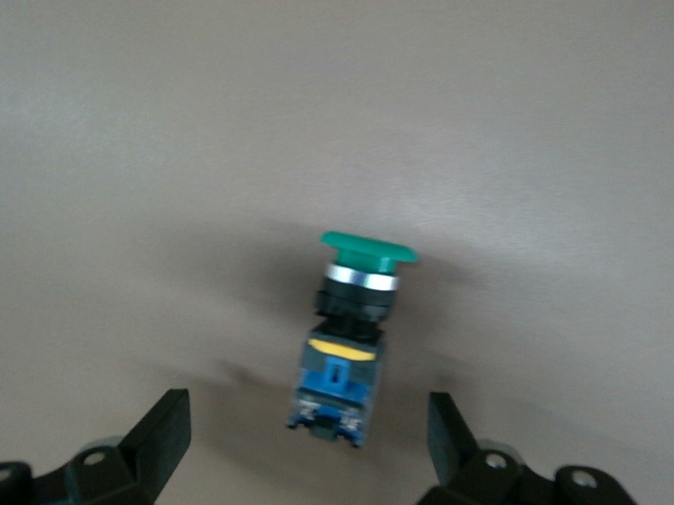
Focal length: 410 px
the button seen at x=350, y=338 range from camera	15.0 cm
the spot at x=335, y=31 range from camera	18.3 cm
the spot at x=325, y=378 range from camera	14.8 cm
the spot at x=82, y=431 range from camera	20.7 cm
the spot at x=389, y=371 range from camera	18.2 cm
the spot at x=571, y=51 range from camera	16.8 cm
